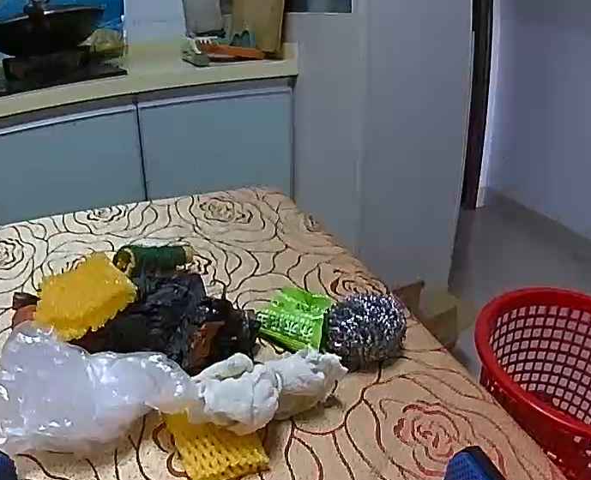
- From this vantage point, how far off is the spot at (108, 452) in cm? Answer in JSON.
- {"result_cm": 27.9}
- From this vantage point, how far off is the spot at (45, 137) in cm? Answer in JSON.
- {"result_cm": 101.6}
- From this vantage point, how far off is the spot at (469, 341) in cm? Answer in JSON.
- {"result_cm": 152.7}
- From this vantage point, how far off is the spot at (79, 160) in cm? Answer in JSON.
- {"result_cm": 107.1}
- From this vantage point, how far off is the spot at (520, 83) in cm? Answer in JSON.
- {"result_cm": 225.1}
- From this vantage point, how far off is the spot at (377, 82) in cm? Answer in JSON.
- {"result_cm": 104.0}
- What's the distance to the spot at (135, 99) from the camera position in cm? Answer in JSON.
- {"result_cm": 108.8}
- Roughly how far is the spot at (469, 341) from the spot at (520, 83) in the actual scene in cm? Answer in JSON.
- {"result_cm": 137.3}
